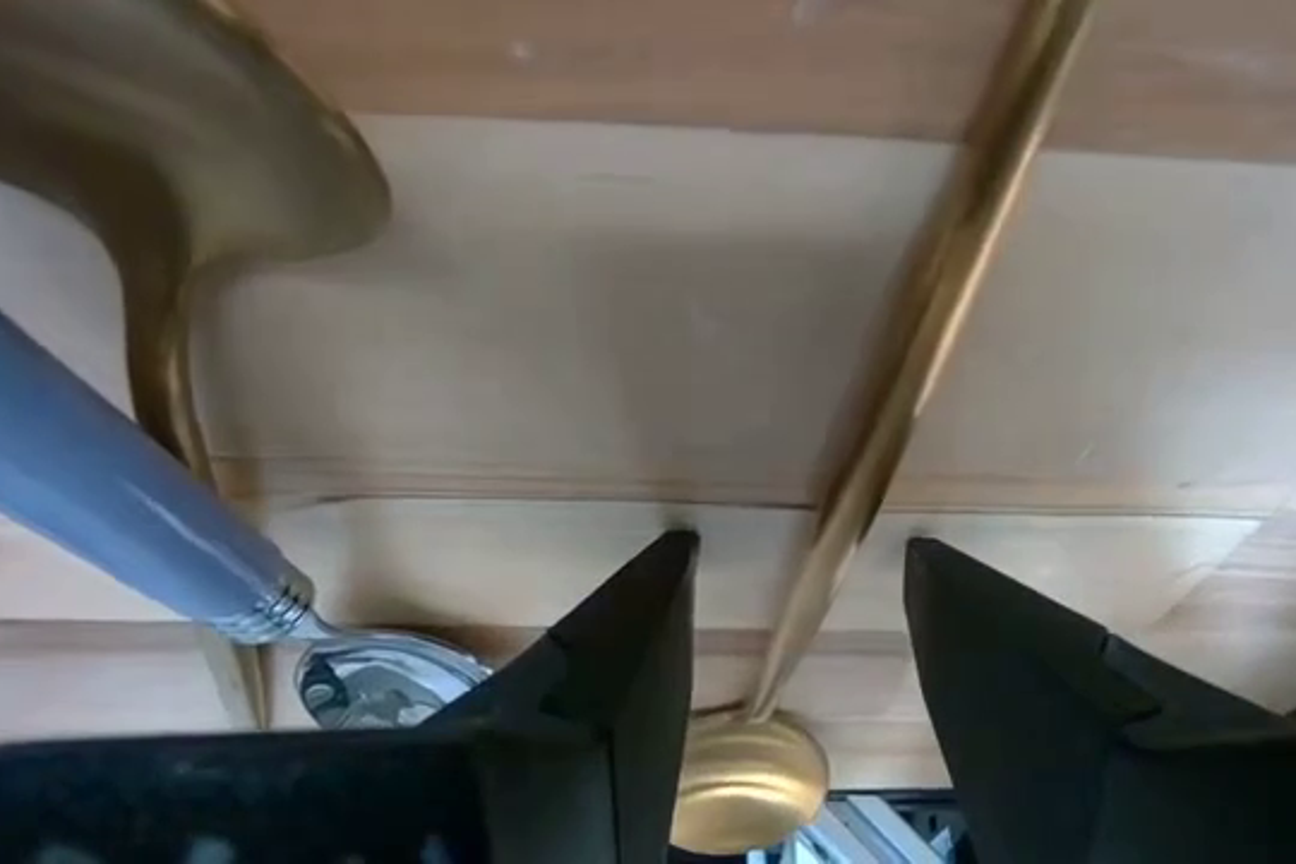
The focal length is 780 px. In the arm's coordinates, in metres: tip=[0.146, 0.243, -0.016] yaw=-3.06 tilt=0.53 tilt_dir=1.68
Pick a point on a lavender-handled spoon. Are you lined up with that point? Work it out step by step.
Lavender-handled spoon: at (128, 519)
Spot straight below the gripper: (819, 558)
Error right in the picture ≈ -0.071 m
Error up in the picture ≈ 0.033 m
Picture right, in the arm's axes = (cos(yaw), sin(yaw)) = (cos(-3.06), sin(-3.06)) = (-0.997, -0.082)
Picture up, in the arm's axes = (-sin(yaw), cos(yaw)) = (0.082, -0.997)
Move = error right × picture right + error up × picture up = -0.071 × (-0.997, -0.082) + 0.033 × (0.082, -0.997) = (0.073, -0.027) m
New position = tip + move = (0.146, 0.243) + (0.073, -0.027) = (0.219, 0.216) m
Length of the move = √(0.073² + (-0.027)²) = 0.078 m
Lined up (within 0.02 m)? 0.078 ≥ 0.02, so no
